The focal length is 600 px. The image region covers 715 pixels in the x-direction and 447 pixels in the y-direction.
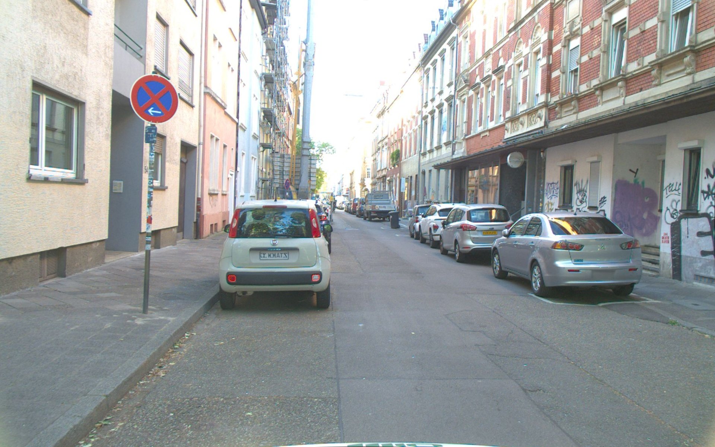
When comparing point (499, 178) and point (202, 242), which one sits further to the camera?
point (499, 178)

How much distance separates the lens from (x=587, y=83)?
1822 centimetres

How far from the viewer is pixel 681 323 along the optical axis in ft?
29.6

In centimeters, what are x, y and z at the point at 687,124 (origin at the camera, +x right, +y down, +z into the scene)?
(708, -199, 1316)

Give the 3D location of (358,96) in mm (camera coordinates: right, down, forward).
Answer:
(-308, -7633, 39149)

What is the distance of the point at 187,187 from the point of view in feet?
65.5

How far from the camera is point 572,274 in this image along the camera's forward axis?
10.2 meters

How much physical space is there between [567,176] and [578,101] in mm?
2414

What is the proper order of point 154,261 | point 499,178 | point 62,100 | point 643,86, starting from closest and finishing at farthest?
point 62,100 → point 154,261 → point 643,86 → point 499,178

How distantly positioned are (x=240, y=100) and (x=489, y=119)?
12152 millimetres

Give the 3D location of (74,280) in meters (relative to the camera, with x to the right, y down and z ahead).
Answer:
(-4.64, 0.93, 9.67)

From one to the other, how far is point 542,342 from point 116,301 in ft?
18.1

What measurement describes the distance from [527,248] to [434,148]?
31.2m

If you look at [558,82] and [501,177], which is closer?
[558,82]

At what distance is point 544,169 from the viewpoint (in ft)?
69.8

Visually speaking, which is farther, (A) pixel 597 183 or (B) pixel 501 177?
(B) pixel 501 177

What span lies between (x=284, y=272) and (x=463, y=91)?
27.7 metres

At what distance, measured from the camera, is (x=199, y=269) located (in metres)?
12.3

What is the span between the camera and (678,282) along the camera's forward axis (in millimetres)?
12867

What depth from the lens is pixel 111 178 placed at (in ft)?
45.5

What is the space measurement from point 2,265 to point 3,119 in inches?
70.0

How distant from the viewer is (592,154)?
17.7m

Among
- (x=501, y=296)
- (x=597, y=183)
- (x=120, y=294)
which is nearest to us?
(x=120, y=294)
